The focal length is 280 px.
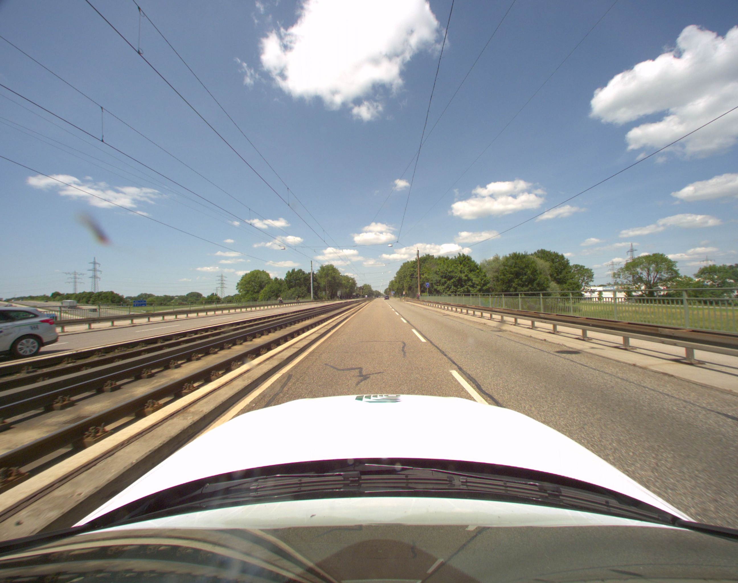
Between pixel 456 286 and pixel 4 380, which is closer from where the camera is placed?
pixel 4 380

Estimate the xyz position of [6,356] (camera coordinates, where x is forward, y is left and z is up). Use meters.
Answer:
(7.33, 9.76, -1.74)

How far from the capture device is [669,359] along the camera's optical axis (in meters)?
5.60

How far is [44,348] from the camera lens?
26.6 ft

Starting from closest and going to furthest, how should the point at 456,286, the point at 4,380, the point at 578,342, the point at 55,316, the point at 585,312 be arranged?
the point at 4,380, the point at 578,342, the point at 55,316, the point at 585,312, the point at 456,286

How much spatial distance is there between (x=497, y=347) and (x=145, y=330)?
56.5 ft

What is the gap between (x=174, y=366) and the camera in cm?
603

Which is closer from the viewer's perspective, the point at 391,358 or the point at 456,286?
the point at 391,358

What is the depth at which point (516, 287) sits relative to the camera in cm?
6573

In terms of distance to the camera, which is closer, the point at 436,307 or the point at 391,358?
the point at 391,358

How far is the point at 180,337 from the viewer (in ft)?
35.1

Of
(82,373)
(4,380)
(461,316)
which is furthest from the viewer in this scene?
(461,316)

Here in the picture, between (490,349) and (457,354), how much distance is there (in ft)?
3.67

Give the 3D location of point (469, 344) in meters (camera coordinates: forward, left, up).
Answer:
(8.00, -2.77, -1.55)

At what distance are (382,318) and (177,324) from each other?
1298 centimetres

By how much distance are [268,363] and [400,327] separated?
747cm

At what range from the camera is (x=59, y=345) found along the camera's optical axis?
853cm

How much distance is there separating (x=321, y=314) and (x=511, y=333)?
1454 cm

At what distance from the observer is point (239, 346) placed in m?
8.60

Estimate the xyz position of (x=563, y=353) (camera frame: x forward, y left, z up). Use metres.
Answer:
(6.66, -4.57, -1.51)

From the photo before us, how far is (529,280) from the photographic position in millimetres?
64046

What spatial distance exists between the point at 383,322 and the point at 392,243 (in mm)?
21442

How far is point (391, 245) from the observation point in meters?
34.5
